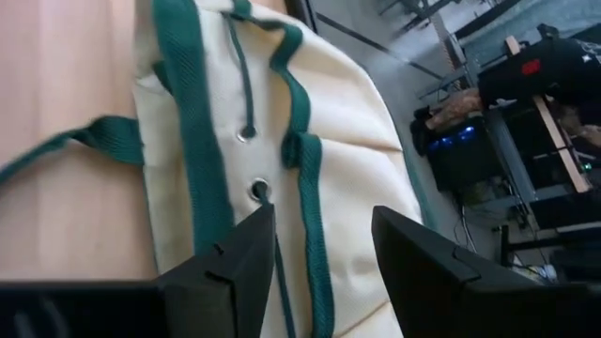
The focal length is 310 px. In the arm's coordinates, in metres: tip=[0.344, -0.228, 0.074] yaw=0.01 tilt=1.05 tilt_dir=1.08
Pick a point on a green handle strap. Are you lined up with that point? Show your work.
Green handle strap: pixel (111, 134)
Going straight down, the gripper lands at: (210, 263)
Gap right in the image ≈ -0.067 m
Gap up in the image ≈ 0.052 m
Image right, in the arm's axes = (cos(yaw), sin(yaw)) = (cos(0.01), sin(0.01)) = (1.000, 0.010)
Image up, in the arm's axes = (-sin(yaw), cos(yaw)) = (-0.010, 1.000)
Move = gap right · image right + gap up · image up = -0.067 · (1.000, 0.010) + 0.052 · (-0.010, 1.000) = (-0.068, 0.051) m
Goal = tip + move = (0.344, -0.228) + (-0.068, 0.051) = (0.276, -0.177) m
Length of the move = √((-0.068)² + 0.051²) = 0.085 m
Lined up (within 0.02 m)? 0.085 ≥ 0.02, so no
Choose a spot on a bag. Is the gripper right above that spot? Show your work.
Bag: pixel (261, 111)
Going straight down, the gripper lands at: (210, 263)
Gap right in the image ≈ -0.011 m, ignoring height (the point only appears right of the landing spot because of the viewpoint)
Gap up in the image ≈ 0.066 m
Image right, in the arm's axes = (cos(yaw), sin(yaw)) = (cos(0.01), sin(0.01)) = (1.000, 0.010)
Image up, in the arm's axes = (-sin(yaw), cos(yaw)) = (-0.010, 1.000)
Move = gap right · image right + gap up · image up = -0.011 · (1.000, 0.010) + 0.066 · (-0.010, 1.000) = (-0.012, 0.066) m
Goal = tip + move = (0.344, -0.228) + (-0.012, 0.066) = (0.332, -0.162) m
Length of the move = √((-0.012)² + 0.066²) = 0.067 m
Lined up (within 0.02 m)? 0.067 ≥ 0.02, so no
